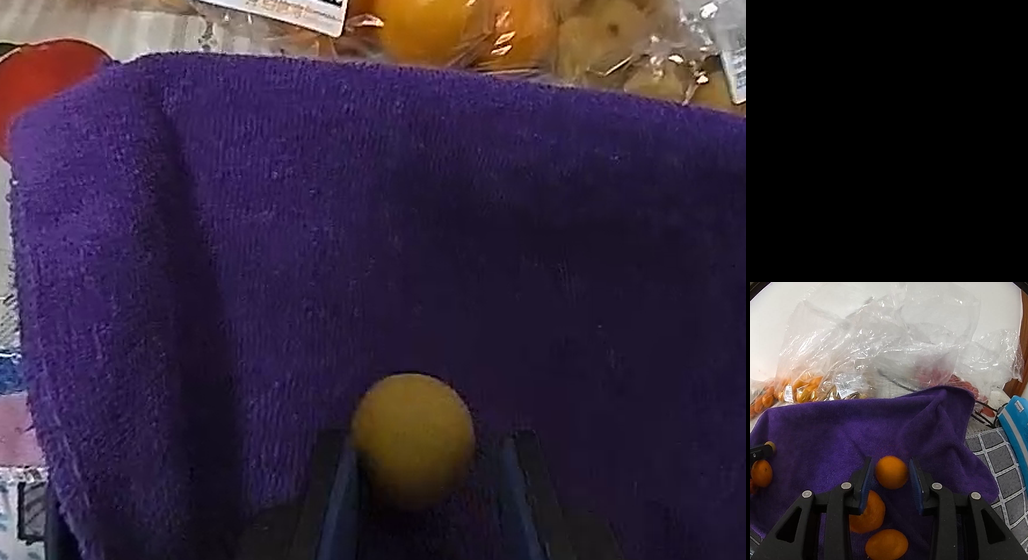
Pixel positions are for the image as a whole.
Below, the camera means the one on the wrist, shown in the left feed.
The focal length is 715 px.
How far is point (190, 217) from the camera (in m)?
0.14
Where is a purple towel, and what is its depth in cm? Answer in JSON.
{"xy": [557, 280], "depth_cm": 16.9}
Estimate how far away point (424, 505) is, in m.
0.12
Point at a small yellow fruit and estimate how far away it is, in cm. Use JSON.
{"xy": [409, 439], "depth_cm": 11.3}
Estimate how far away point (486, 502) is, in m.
0.14
